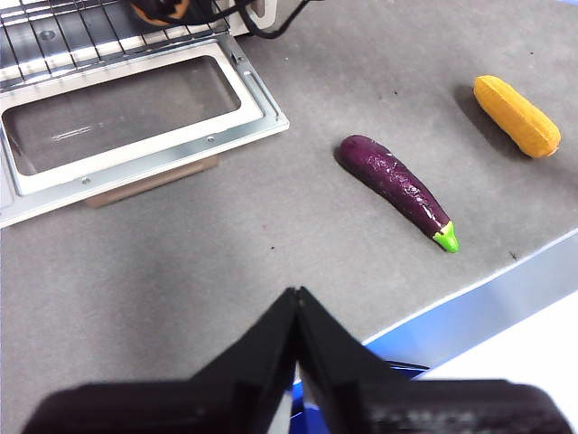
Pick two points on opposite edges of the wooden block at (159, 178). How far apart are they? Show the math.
Real size ≈ 13.8 cm
Edge pixels: (88, 204), (218, 158)
Size in pixels = sqrt((218 - 88)^2 + (204 - 158)^2) = 138 px
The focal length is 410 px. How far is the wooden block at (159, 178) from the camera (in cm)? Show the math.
Depth = focal length * real size / size in pixels = 410 * 13.8 / 138 = 41.0 cm
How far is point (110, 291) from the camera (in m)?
0.380
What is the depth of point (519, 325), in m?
0.430
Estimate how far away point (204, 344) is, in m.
0.373
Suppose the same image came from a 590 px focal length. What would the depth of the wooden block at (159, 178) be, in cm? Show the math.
Depth = focal length * real size / size in pixels = 590 * 13.8 / 138 = 59.0 cm
